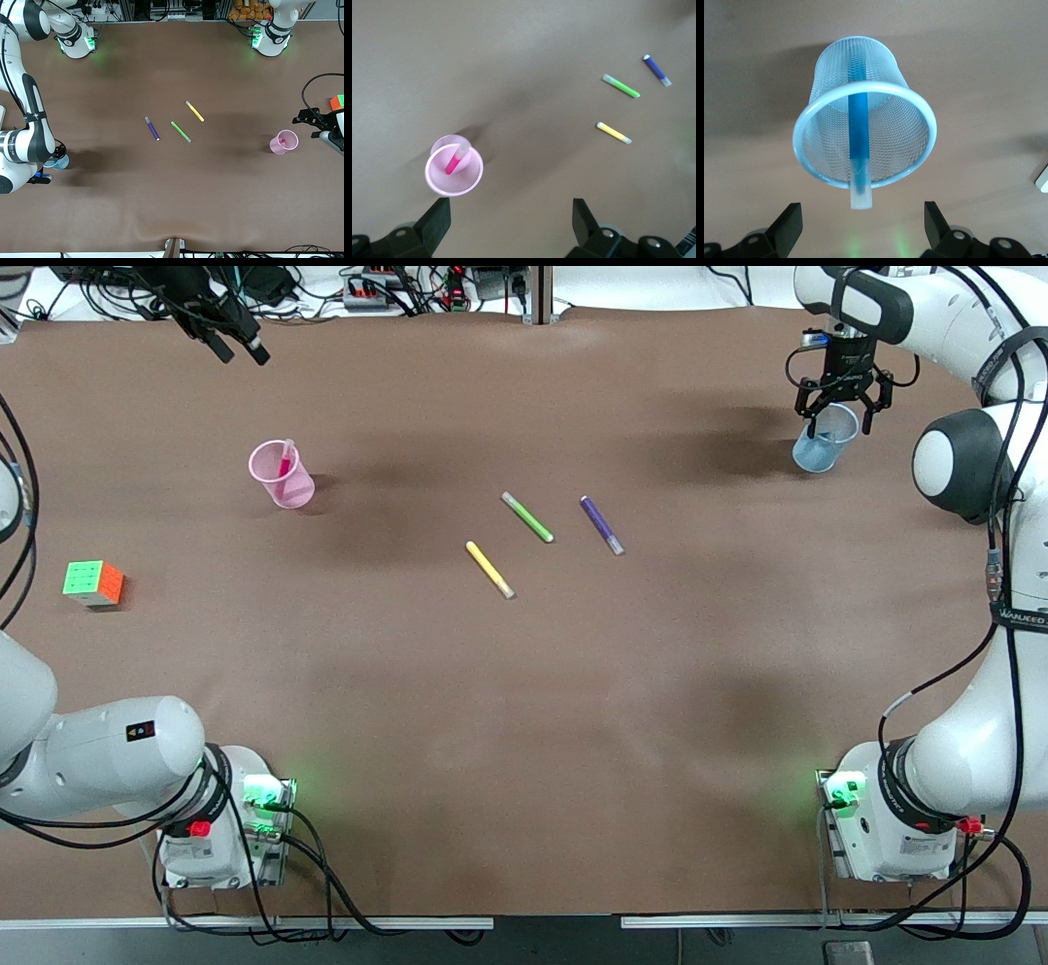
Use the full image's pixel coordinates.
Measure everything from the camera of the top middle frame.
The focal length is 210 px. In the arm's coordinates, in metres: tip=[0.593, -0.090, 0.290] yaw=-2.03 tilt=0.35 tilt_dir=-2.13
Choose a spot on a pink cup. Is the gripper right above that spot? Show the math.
Pink cup: at (480, 172)
Spot straight below the gripper: (478, 155)
Error right in the image ≈ 0.001 m
Error up in the image ≈ -0.032 m
Image right, in the arm's axes = (cos(yaw), sin(yaw)) = (cos(-2.03), sin(-2.03)) = (-0.443, -0.896)
Image up, in the arm's axes = (-sin(yaw), cos(yaw)) = (0.896, -0.443)
Move = error right · image right + error up · image up = 0.001 · (-0.443, -0.896) + (-0.032) · (0.896, -0.443) = (-0.029, 0.013) m
Goal = tip + move = (0.593, -0.090) + (-0.029, 0.013) = (0.564, -0.077) m
Distance to move = √((-0.029)² + 0.013²) = 0.032 m
Lined up (within 0.02 m)? 0.032 ≥ 0.02, so no
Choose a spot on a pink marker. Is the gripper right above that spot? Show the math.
Pink marker: at (454, 160)
Spot straight below the gripper: (478, 155)
Error right in the image ≈ -0.039 m
Error up in the image ≈ -0.009 m
Image right, in the arm's axes = (cos(yaw), sin(yaw)) = (cos(-2.03), sin(-2.03)) = (-0.443, -0.896)
Image up, in the arm's axes = (-sin(yaw), cos(yaw)) = (0.896, -0.443)
Move = error right · image right + error up · image up = -0.039 · (-0.443, -0.896) + (-0.009) · (0.896, -0.443) = (0.009, 0.039) m
Goal = tip + move = (0.593, -0.090) + (0.009, 0.039) = (0.602, -0.051) m
Distance to move = √(0.009² + 0.039²) = 0.040 m
Lined up (within 0.02 m)? 0.040 ≥ 0.02, so no
